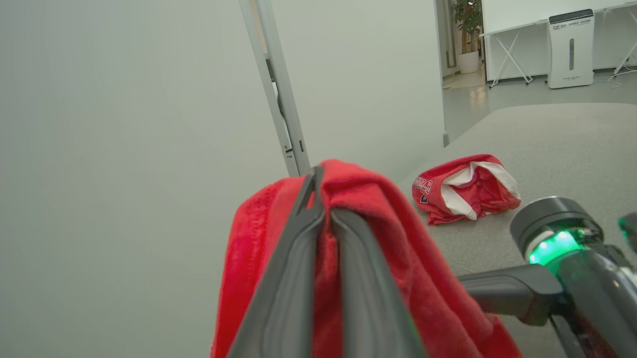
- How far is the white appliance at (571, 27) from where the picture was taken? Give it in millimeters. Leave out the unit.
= 2527
